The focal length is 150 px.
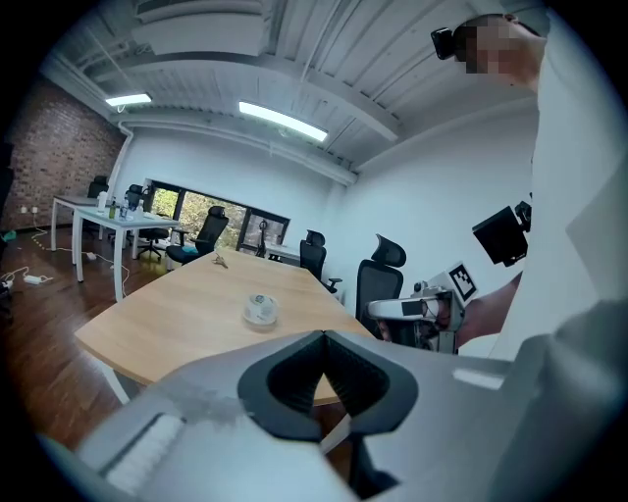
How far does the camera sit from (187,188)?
7.477ft

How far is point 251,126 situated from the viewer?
1999 mm

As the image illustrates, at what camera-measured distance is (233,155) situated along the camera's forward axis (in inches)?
95.17

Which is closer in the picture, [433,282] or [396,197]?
[433,282]

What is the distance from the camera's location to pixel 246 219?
2848 millimetres

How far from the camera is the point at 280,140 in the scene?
6.878 ft

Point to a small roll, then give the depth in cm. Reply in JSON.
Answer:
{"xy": [261, 308], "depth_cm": 37.2}

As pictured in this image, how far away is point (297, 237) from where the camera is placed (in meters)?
3.12

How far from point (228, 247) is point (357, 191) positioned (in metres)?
2.76

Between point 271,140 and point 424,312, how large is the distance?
9.075 ft

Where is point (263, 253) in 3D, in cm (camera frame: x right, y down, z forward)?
(-88.2, 0.4, 233.6)

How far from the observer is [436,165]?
1.06m

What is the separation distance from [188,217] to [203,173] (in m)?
0.96

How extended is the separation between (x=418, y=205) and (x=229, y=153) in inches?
131.94

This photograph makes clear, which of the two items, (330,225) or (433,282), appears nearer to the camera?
(433,282)

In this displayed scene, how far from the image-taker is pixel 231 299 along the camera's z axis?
438mm

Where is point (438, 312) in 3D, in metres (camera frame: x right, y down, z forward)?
(0.171, 0.084, 0.169)

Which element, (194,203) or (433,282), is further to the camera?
(194,203)
